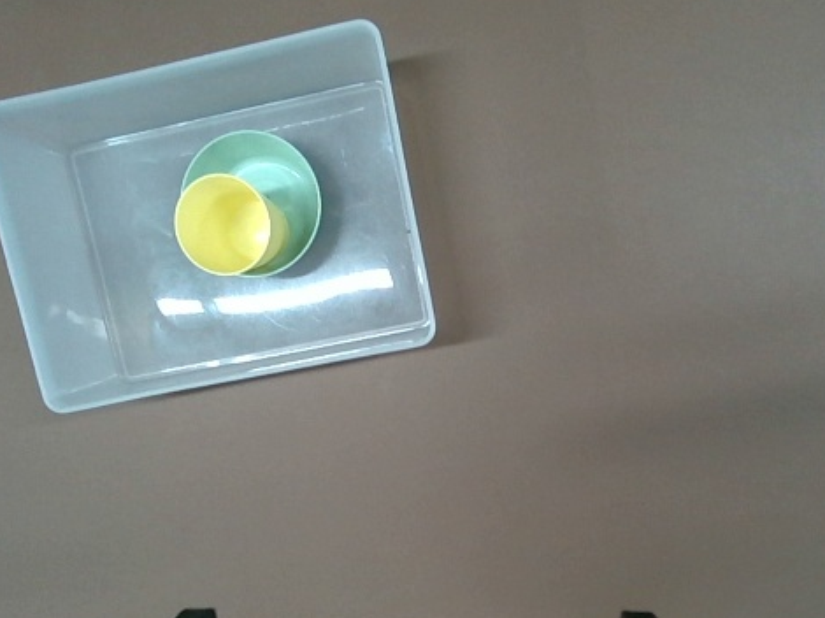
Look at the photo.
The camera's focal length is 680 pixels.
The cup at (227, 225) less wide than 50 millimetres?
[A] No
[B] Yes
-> [A] No
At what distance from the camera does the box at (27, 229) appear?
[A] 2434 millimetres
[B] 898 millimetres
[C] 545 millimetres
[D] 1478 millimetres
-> [C] 545 millimetres
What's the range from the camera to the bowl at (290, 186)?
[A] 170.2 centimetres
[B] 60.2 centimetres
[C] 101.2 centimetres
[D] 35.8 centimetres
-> [B] 60.2 centimetres
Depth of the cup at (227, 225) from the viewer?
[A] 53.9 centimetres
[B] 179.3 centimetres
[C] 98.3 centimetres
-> [A] 53.9 centimetres
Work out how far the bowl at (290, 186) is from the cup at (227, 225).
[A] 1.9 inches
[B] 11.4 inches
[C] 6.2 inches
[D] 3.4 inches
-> [D] 3.4 inches
